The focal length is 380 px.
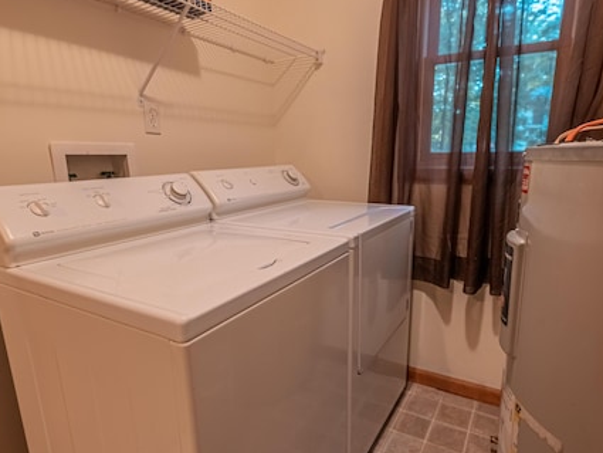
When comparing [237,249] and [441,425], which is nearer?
[237,249]

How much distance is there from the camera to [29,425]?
3.50ft

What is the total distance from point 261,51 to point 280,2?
0.30m

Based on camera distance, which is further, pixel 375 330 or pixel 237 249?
pixel 375 330

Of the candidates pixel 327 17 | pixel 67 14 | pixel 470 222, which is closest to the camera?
pixel 67 14

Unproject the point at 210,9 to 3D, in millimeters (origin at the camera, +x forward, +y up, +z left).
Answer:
(1532, 833, 345)

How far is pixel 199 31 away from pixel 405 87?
977mm

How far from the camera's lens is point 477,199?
160 cm

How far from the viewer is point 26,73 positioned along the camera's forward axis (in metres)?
1.25

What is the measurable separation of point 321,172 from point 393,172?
1.63ft

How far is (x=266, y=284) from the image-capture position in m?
0.82

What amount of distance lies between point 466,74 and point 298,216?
36.4 inches

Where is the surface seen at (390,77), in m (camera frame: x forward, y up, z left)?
(1.78, 0.69, -0.42)

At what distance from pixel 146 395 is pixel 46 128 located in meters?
1.01

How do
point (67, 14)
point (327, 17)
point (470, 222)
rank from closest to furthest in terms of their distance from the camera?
1. point (67, 14)
2. point (470, 222)
3. point (327, 17)

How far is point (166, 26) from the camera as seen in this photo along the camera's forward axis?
5.58 ft

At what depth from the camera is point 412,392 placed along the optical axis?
201cm

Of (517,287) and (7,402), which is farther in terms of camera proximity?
(7,402)

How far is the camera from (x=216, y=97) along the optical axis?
6.43 ft

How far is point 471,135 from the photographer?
1.66m

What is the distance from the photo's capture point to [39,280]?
0.87 m

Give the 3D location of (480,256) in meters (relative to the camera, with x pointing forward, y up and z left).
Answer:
(1.66, -0.14, -0.81)

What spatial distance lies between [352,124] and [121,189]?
1263 millimetres
